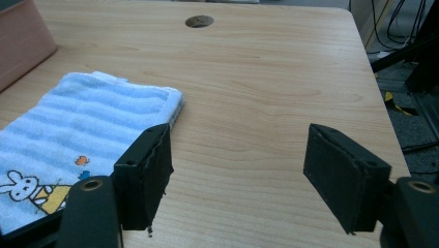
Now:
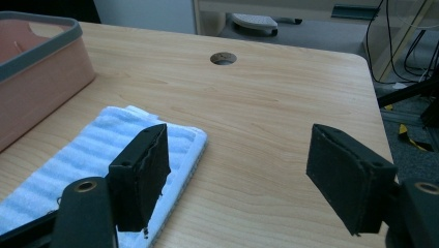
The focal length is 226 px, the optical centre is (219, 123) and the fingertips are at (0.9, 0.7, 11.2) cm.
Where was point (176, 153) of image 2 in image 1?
[147, 114]
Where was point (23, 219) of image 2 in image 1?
out of view
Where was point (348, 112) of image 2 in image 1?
[335, 62]
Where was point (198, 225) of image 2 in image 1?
[176, 187]
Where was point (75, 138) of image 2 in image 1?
[30, 109]
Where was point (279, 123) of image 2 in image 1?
[262, 78]
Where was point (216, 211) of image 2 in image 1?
[196, 171]
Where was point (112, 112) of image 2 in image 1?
[73, 77]
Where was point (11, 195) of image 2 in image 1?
out of view
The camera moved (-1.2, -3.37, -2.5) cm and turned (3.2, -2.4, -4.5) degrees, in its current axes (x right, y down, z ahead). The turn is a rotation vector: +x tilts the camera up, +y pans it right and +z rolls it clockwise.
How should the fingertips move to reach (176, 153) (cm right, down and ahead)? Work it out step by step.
Same point in image 1: (147, 114)
Lens distortion: small
Corrected for the turn = (147, 114) rotated by (-3.2, 2.4, 4.5) degrees = (158, 121)
Parallax in y = 121 − 153 = -32 px
Pixels from centre = 121 − 123 = -2 px
Depth = (focal length × move down − pixels from centre × move ahead) / parallax = (226 × (-3.37) − (-2) × (-2.5)) / (-32) = (-761.62 − 5) / (-32) = -766.62 / (-32) = 24.0 cm
Right of the camera = (x − centre x) × depth / focal length = (176 − 219) × 24.0 / 226 = -4.6 cm
Down from the camera = (y − centre y) × depth / focal length = (153 − 123) × 24.0 / 226 = 3.2 cm
From the fingertips = (right, down, depth) − fingertips = (-4.6, 3.2, 24.0) − (0.9, 0.7, 11.2) = (-5.5, 2.5, 12.8) cm
Between the fingers? no
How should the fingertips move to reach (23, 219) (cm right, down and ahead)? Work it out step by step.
Same point in image 1: out of view, so can't triangulate
Depth ≈ 19.1 cm
Right of the camera ≈ -16.7 cm
Down from the camera ≈ 8.2 cm
From the fingertips = (right, down, depth) − fingertips = (-16.7, 8.2, 19.1) − (0.9, 0.7, 11.2) = (-17.6, 7.5, 7.9) cm
Between the fingers? no
